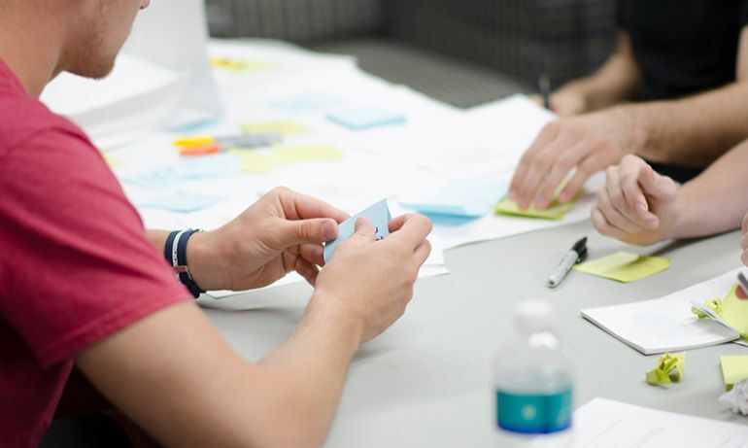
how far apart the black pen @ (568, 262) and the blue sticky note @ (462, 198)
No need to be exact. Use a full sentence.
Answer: The 3D distance between the black pen @ (568, 262) and the blue sticky note @ (462, 198) comes to 0.2 m.
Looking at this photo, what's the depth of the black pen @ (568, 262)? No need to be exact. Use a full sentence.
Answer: The black pen @ (568, 262) sits 1.5 m from the camera.
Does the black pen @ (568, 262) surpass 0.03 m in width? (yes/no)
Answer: no
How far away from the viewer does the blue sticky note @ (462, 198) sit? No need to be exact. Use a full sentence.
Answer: The depth of the blue sticky note @ (462, 198) is 1.7 m.
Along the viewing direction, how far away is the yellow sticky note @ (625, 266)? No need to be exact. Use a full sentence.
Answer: The scene depth at the yellow sticky note @ (625, 266) is 1.5 m.
